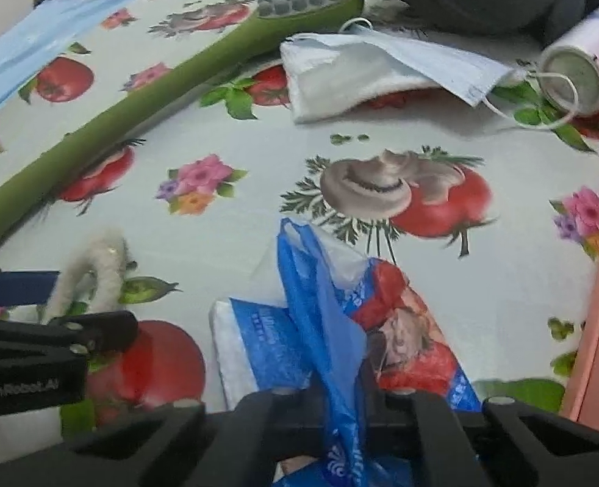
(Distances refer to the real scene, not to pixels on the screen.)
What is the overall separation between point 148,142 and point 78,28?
0.389 m

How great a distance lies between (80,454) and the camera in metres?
0.071

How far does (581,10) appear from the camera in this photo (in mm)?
326

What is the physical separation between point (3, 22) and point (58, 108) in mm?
1221

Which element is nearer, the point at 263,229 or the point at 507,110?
the point at 263,229

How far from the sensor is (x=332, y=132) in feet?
1.010

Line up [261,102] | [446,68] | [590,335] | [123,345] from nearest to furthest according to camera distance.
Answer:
[590,335] → [123,345] → [446,68] → [261,102]

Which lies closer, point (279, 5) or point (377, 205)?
point (377, 205)

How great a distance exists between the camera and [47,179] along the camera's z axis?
30.8 cm

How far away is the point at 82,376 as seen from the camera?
15.1 cm

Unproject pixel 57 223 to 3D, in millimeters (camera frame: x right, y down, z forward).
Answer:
(-178, -16, 298)

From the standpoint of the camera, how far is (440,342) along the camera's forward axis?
160 mm

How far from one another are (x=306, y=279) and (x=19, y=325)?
117mm

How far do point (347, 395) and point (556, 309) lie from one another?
13.5 cm

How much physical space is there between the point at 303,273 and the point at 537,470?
0.121 meters

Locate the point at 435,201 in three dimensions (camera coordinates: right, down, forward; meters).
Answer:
(0.079, -0.025, 0.254)

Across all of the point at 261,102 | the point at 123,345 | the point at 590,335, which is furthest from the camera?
the point at 261,102

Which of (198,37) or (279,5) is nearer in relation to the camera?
(279,5)

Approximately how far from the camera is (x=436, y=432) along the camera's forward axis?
0.081 m

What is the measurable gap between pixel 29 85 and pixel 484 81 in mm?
421

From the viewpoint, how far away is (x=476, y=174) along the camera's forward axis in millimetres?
264

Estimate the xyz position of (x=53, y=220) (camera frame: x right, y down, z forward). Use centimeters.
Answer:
(-18.2, -1.8, 30.0)

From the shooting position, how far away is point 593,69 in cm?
25.3
